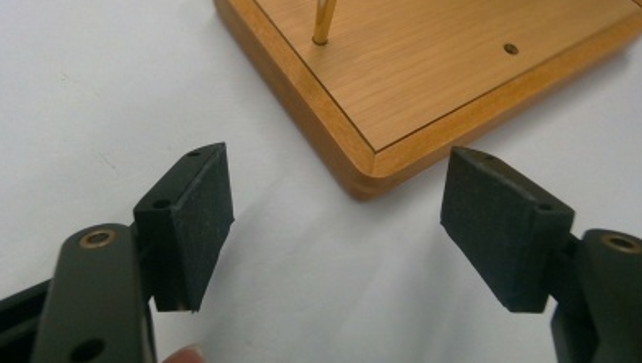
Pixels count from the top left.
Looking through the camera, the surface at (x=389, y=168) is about 11.8 cm away.
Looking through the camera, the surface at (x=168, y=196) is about 7.3 cm away.
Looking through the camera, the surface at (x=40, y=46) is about 14.7 cm away.
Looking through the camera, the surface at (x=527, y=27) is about 15.8 cm away.
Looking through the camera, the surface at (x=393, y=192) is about 13.3 cm away.
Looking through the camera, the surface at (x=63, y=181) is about 12.1 cm away.
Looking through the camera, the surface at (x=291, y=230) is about 12.2 cm away.
